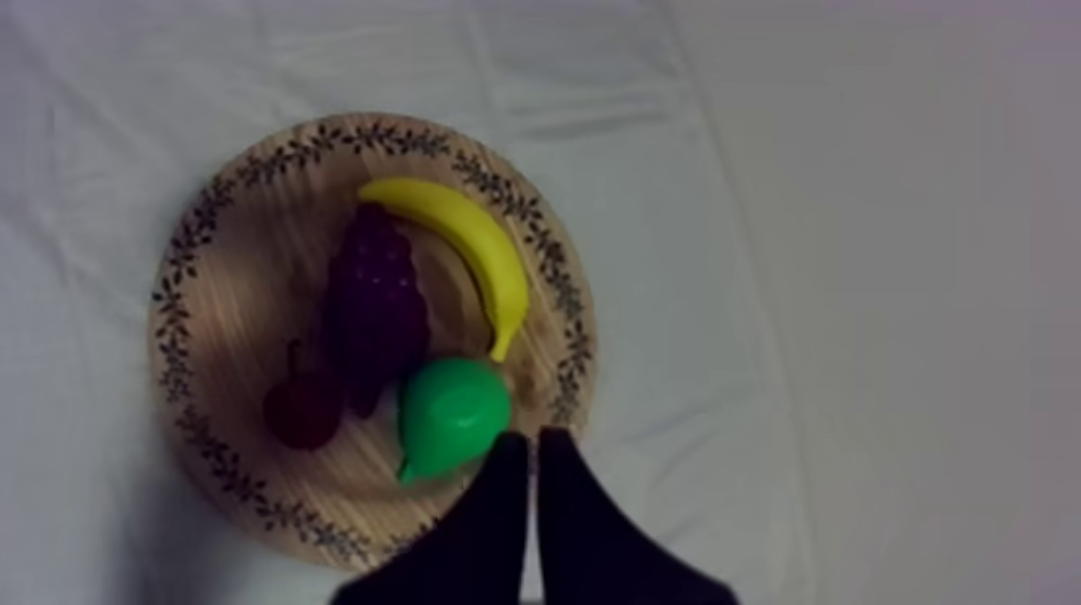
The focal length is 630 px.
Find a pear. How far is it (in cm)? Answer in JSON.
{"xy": [449, 417], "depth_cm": 35.6}
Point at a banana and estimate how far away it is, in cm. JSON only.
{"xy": [489, 253], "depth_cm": 39.5}
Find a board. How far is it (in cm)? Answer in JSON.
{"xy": [226, 274], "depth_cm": 35.0}
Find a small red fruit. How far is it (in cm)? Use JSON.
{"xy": [304, 411], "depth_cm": 32.9}
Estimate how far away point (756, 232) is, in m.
0.537
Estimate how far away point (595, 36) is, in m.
0.497
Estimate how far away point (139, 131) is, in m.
0.334
